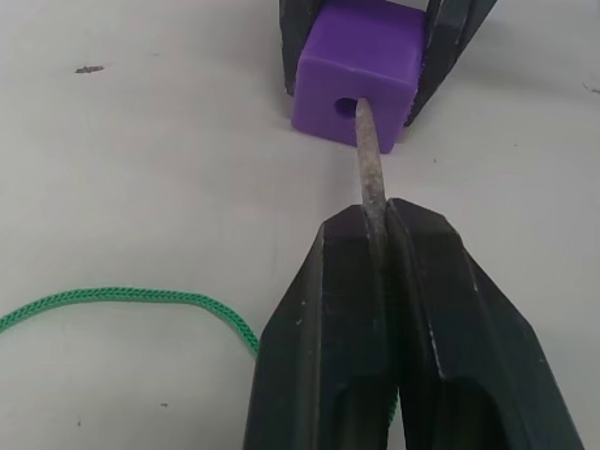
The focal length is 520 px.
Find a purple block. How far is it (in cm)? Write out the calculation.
Position in the image: (364, 46)
Edges: (302, 54), (416, 86)
Apparent size = √((416 − 302)² + (86 − 54)²) = 118 px
Real size ≈ 3.0 cm
Depth = focal length × real size / apparent size = 520 × 3.0 / 118 = 13.2 cm
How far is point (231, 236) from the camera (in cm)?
13.0
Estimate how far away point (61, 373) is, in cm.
10.8
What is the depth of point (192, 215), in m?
0.132
